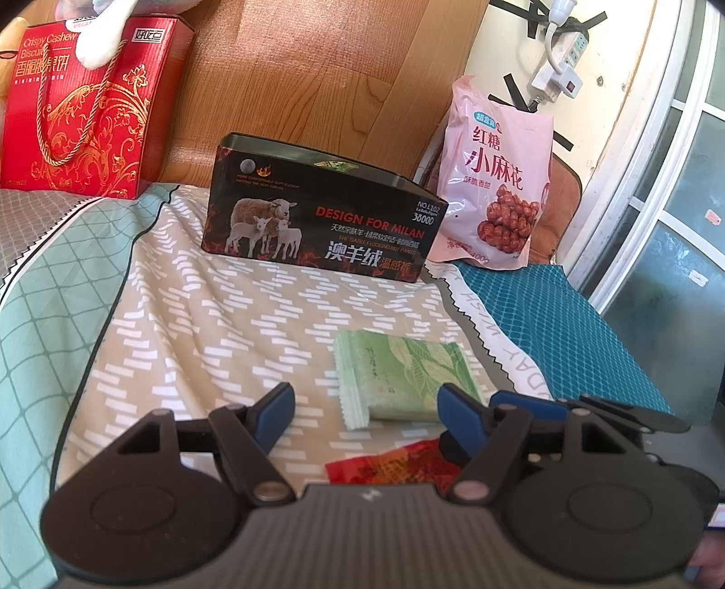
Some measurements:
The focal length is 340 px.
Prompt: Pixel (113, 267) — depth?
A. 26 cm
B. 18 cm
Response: B

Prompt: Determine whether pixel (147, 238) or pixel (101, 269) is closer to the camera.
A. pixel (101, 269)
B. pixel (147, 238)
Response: A

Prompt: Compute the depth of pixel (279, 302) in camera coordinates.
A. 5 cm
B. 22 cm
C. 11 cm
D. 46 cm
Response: B

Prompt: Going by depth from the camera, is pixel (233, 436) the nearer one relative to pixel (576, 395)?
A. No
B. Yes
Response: B

